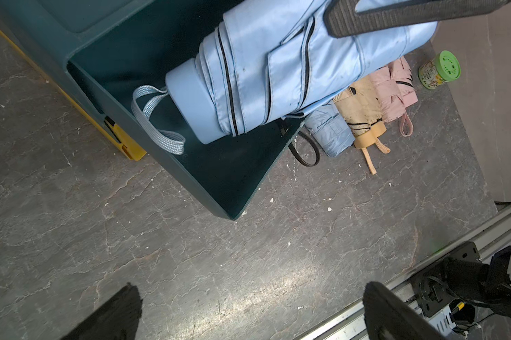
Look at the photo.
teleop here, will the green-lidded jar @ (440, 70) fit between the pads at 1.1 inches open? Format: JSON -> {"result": false}
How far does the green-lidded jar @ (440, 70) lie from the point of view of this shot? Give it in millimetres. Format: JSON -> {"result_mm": 526}
